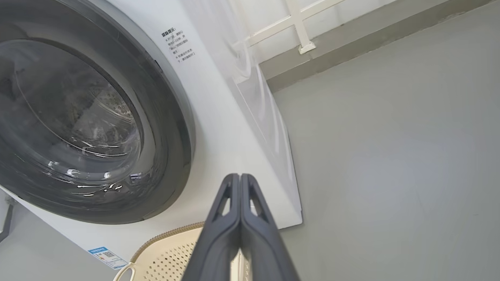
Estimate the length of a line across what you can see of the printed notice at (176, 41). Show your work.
True size ≈ 4.4 cm
Opposite edges: (170, 29), (186, 59)
Size in the image = √((186 − 170)² + (59 − 29)²) = 34 px
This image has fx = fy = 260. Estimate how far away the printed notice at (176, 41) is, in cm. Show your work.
Distance = focal length × true size ÷ size in the image = 260 × 4.4 ÷ 34 = 33.6 cm
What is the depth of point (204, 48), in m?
0.362
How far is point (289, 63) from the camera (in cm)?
112.1
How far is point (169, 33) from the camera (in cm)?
35.1
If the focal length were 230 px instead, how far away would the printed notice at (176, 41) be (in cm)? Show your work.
Distance = focal length × true size ÷ size in the image = 230 × 4.4 ÷ 34 = 29.8 cm
